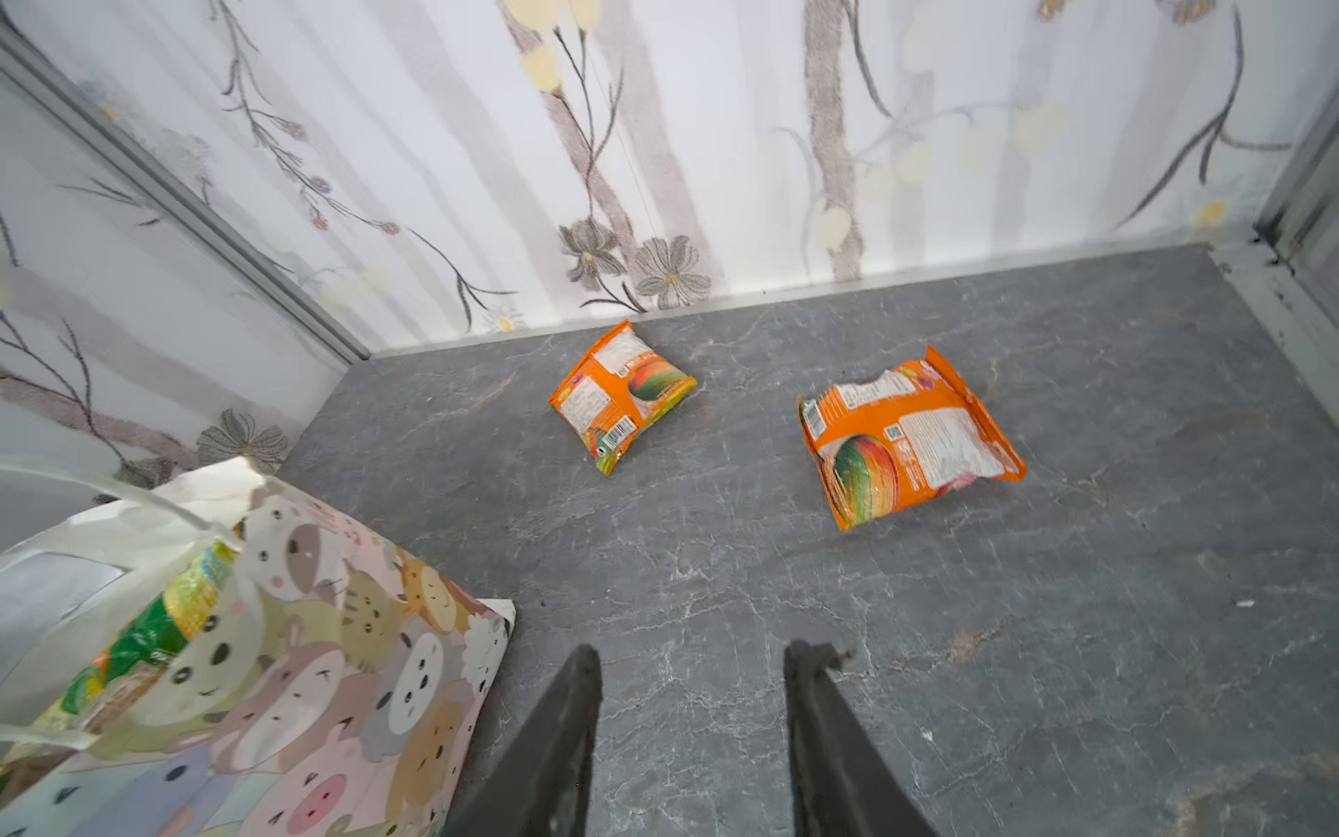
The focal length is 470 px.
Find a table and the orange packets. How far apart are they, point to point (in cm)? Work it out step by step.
Table: at (1015, 653), depth ≈ 30.4 cm
Orange packets: at (623, 395), depth ≈ 50.4 cm
Offset across the image ≈ 32.0 cm
Depth offset = 50.4 - 30.4 = 20.0 cm
Total distance = √(offset across the image² + depth offset²) = √(32.0² + 20.0²) = 37.7 cm
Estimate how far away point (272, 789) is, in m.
0.21
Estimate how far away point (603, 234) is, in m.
0.59
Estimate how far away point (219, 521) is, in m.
0.21
